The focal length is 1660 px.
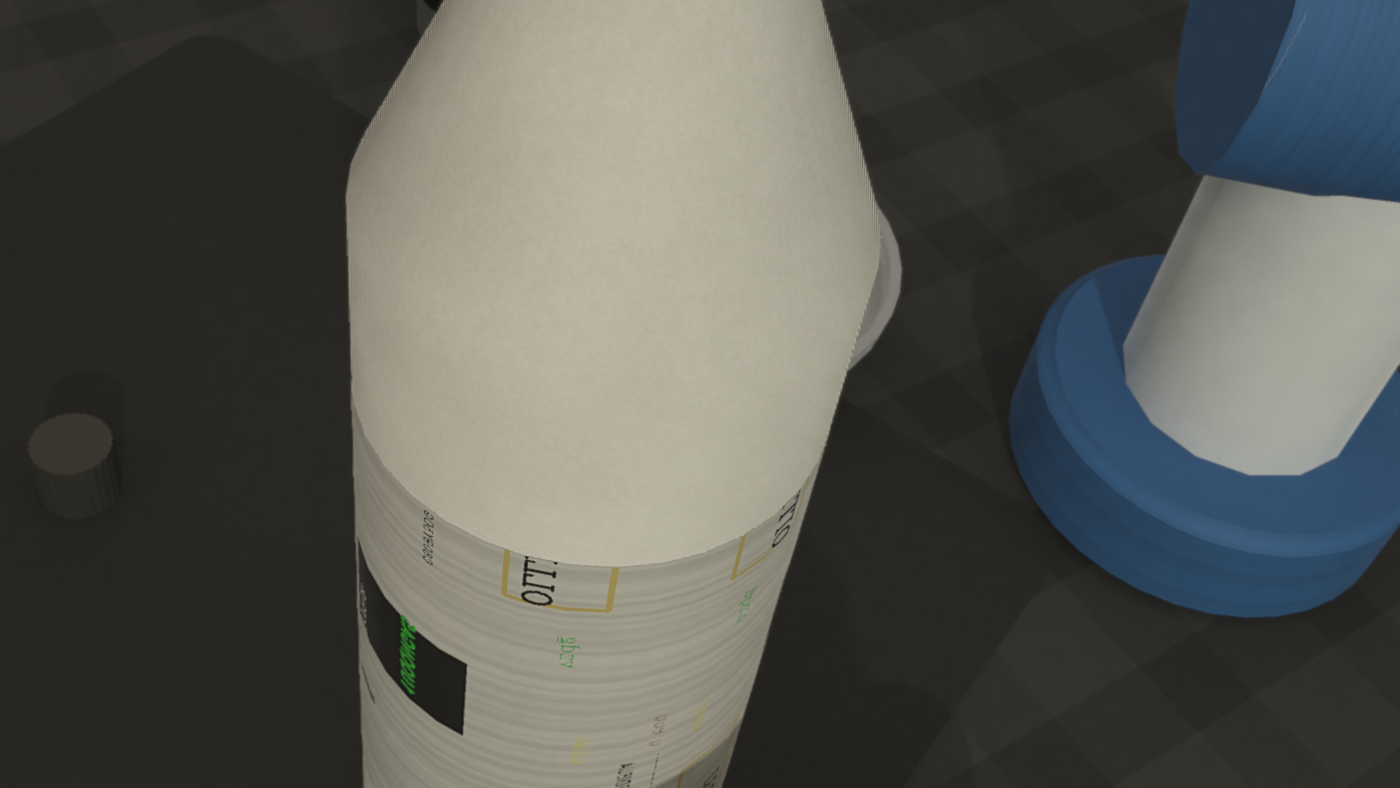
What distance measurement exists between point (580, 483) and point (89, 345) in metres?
0.268

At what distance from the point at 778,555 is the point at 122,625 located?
0.650 feet

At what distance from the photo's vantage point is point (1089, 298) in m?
0.461

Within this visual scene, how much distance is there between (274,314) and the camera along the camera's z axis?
1.519 feet

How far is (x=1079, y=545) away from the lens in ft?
1.445

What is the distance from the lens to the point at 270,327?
18.09 inches

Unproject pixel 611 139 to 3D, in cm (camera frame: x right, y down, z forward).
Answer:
(-1.0, -3.0, 19.7)

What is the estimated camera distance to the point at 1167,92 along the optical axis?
1.939 feet

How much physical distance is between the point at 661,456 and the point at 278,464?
9.15 inches

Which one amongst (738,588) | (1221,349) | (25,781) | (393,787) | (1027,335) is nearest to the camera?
(738,588)

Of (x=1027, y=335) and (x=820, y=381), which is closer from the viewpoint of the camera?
(x=820, y=381)

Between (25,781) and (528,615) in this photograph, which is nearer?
(528,615)

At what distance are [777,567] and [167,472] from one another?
214mm

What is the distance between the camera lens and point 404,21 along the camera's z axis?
558mm

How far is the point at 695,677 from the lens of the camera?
10.73 inches

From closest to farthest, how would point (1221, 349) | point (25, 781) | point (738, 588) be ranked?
point (738, 588) < point (25, 781) < point (1221, 349)

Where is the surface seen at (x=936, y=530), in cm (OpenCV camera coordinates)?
(6.3, 3.6, 44.4)

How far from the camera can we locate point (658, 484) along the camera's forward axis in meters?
0.226

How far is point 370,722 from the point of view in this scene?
312 mm

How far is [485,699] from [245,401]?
0.198 m

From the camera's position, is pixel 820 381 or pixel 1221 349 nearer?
pixel 820 381

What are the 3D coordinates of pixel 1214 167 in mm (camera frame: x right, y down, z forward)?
(110, -49, 357)

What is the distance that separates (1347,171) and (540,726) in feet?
0.665
